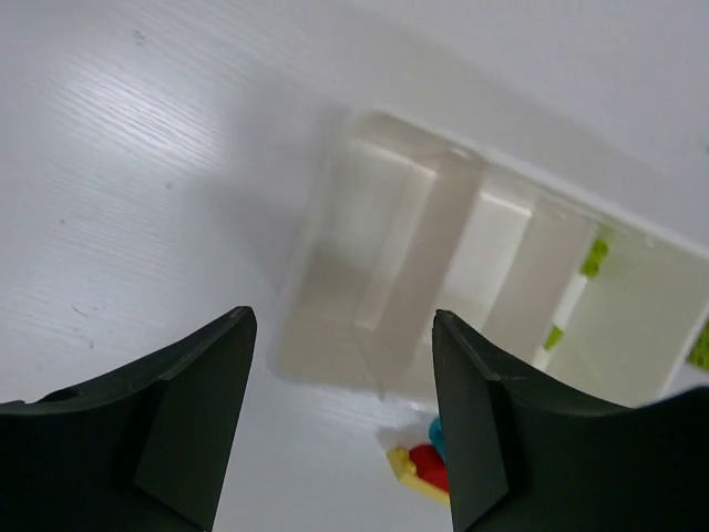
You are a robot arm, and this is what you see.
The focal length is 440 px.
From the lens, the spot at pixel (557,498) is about 0.06 m away.
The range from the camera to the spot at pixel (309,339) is 0.31 m.
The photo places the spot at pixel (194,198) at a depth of 0.27 m.
